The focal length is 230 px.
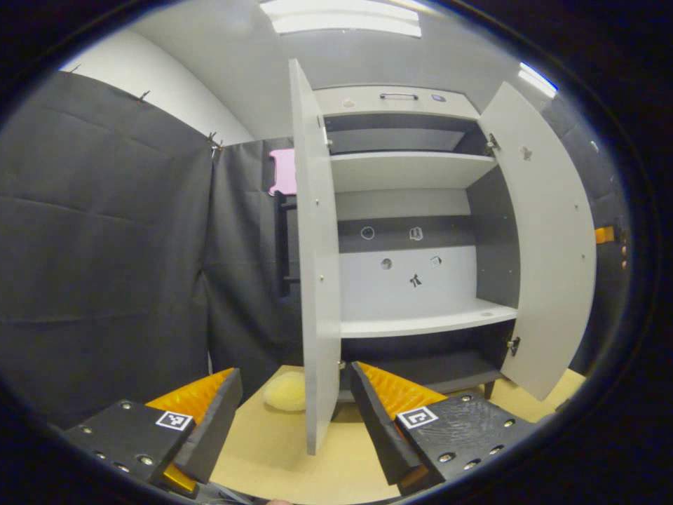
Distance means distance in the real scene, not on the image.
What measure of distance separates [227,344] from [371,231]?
899 mm

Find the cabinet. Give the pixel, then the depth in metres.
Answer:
(406, 210), 0.775 metres

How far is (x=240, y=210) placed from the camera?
1.06 meters

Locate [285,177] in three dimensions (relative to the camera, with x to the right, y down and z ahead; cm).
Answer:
(-25.7, -45.9, 111.2)

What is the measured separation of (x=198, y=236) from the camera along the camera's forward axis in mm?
957

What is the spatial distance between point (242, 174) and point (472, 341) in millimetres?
1417

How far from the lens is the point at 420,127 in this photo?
1.935ft

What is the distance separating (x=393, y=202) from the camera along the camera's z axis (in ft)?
2.56

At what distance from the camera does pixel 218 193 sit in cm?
108.4

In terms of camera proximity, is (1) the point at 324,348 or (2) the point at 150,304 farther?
(2) the point at 150,304

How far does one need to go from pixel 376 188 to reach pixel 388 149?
18.8cm

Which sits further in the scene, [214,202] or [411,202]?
[214,202]

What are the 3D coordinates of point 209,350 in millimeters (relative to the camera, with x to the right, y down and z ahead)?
(-629, 580, 913)

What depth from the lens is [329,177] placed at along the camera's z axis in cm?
43.8

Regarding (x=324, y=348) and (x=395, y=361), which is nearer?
(x=324, y=348)

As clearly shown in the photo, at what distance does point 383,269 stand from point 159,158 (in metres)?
1.11

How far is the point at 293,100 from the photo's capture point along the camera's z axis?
0.845 ft

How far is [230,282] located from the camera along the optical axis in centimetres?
98.2
